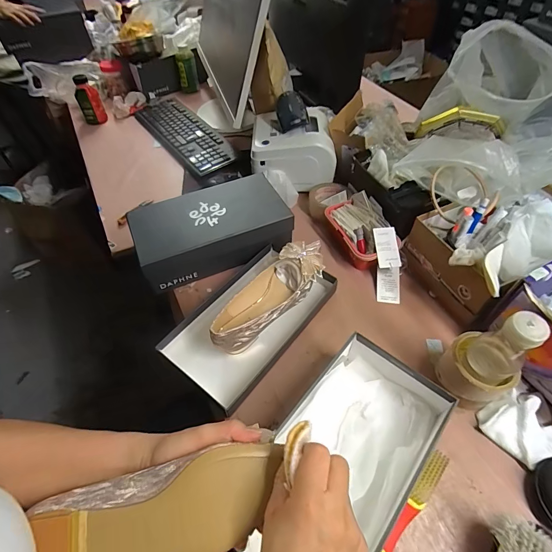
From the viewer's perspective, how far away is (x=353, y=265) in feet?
2.193

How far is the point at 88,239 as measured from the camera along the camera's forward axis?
1.457 metres

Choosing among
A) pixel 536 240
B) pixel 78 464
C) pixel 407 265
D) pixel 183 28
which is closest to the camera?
pixel 78 464

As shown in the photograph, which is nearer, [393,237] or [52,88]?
[393,237]

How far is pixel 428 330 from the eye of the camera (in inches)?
24.18

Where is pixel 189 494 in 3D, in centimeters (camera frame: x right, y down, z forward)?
(-7.2, 18.4, 28.0)

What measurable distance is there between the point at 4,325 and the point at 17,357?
0.595 ft

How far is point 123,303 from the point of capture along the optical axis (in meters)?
1.490

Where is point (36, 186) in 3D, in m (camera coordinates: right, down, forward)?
(-0.945, -0.353, 1.313)

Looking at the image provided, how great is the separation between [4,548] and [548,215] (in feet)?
2.380

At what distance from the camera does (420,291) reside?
0.644m

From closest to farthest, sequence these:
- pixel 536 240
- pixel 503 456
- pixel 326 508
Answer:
1. pixel 326 508
2. pixel 503 456
3. pixel 536 240

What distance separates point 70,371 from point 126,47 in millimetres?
1205

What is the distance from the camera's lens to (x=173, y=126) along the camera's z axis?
96.1cm

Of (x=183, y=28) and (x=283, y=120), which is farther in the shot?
(x=183, y=28)

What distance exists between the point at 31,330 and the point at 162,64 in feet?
3.903

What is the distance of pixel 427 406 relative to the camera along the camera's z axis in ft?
1.555

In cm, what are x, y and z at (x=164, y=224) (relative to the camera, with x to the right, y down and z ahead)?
(-21.6, -9.9, 64.4)

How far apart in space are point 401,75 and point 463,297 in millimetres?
1847

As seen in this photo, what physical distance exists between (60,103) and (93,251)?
1.975 feet

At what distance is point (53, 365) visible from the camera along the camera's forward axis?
134.9cm

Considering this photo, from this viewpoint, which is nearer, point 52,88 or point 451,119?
point 451,119

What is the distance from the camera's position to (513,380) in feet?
1.448
